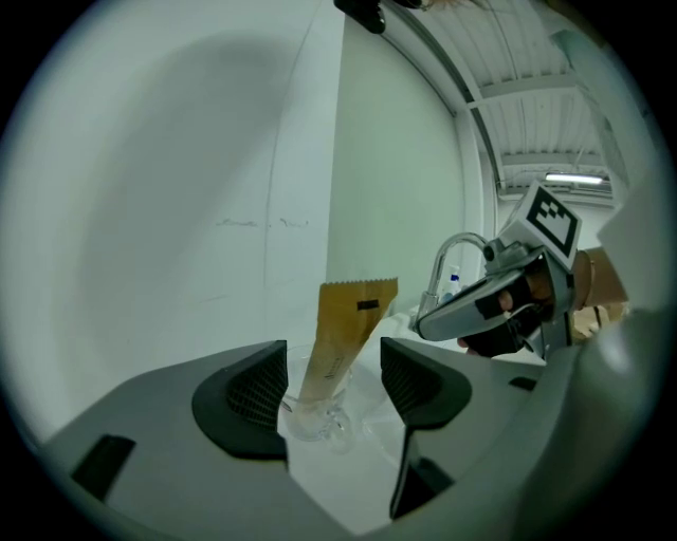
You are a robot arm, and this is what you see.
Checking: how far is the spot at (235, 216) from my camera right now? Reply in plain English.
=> From where the picture was taken, the spot at (235, 216) is about 6.7 in away.
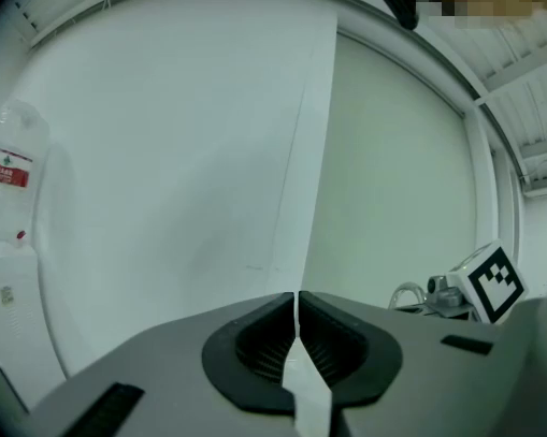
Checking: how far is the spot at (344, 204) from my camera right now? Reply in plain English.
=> From where the picture was taken, the spot at (344, 204) is about 23.2 in away.
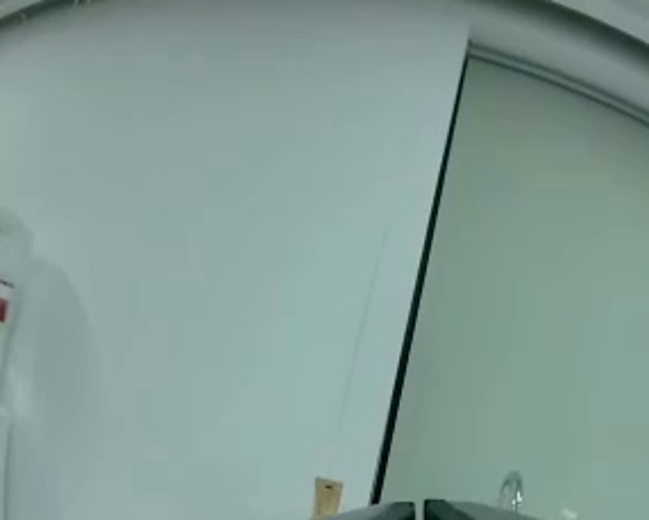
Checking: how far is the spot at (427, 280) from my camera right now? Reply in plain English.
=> From where the picture was taken, the spot at (427, 280) is about 36.3 in away.
